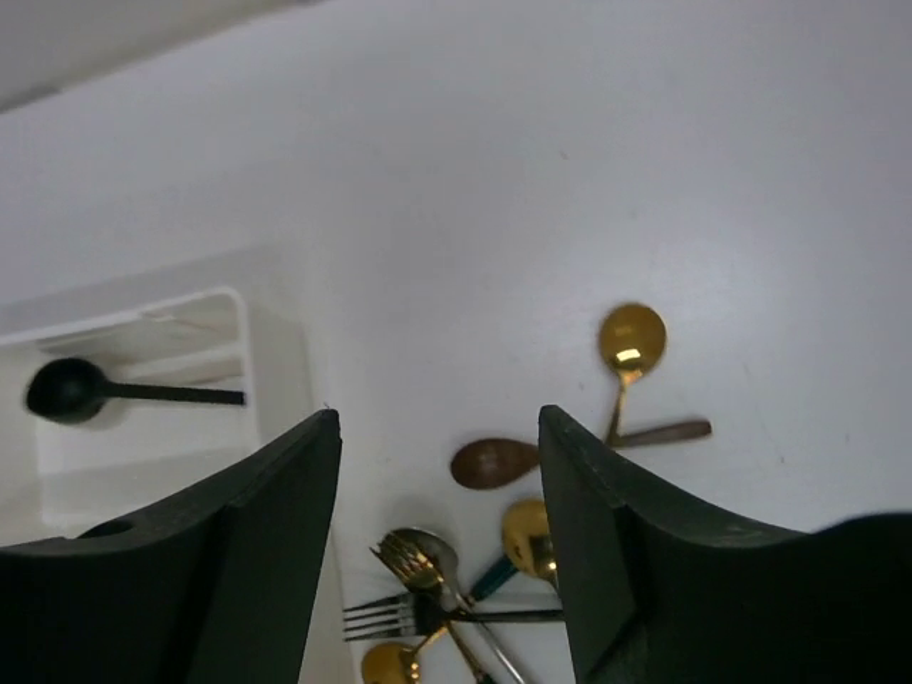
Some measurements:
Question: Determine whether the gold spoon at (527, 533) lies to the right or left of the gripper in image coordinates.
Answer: Right.

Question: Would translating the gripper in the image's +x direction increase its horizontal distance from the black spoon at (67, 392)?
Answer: Yes.

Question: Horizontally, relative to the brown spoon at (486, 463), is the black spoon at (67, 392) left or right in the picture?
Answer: Left.

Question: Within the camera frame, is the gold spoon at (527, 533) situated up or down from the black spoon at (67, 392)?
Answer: Down.

